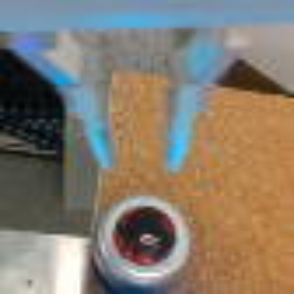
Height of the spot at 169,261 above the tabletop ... 3.7 centimetres.
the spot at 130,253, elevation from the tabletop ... 4.0 centimetres.
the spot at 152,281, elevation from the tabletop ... 3.4 centimetres.
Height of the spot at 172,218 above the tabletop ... 3.7 centimetres.
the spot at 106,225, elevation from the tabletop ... 3.6 centimetres.
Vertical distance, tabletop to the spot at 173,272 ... 3.4 centimetres.
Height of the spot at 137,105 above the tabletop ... 0.0 centimetres.
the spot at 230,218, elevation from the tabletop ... 0.0 centimetres.
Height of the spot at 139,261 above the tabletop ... 3.9 centimetres.
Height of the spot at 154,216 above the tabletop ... 4.3 centimetres.
